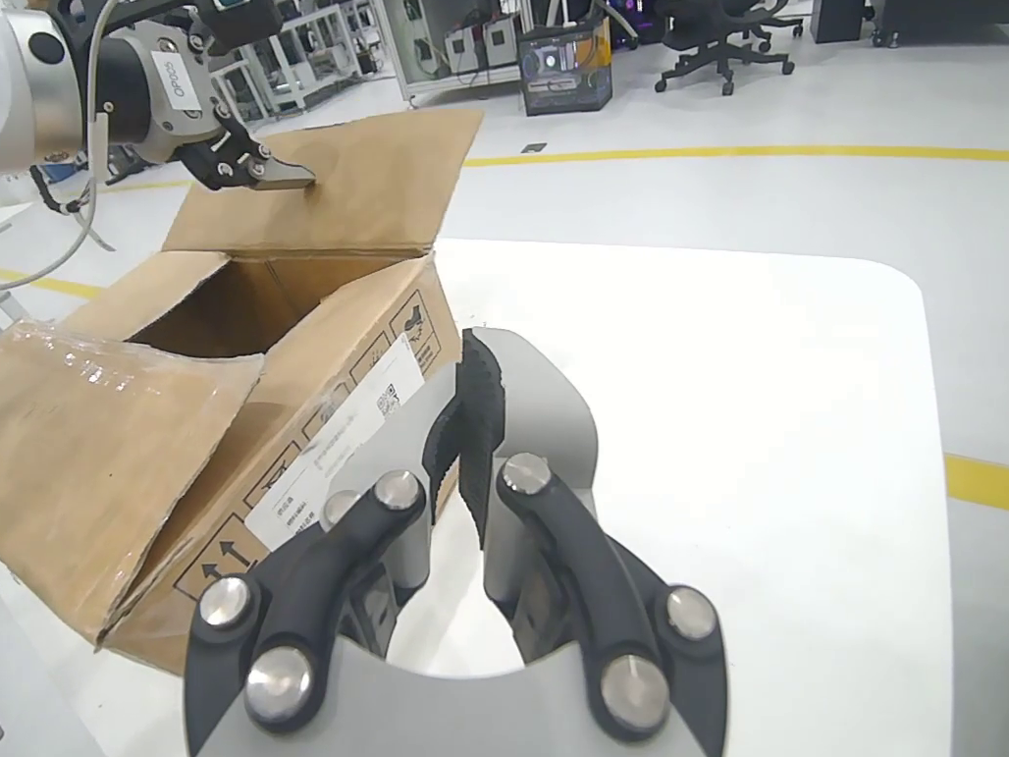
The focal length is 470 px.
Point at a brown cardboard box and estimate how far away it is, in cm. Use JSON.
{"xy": [108, 450], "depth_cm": 20.2}
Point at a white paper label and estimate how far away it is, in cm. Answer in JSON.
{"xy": [174, 76], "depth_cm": 28.5}
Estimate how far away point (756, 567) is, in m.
0.258
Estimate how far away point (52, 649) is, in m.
0.329
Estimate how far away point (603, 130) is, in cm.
240.8
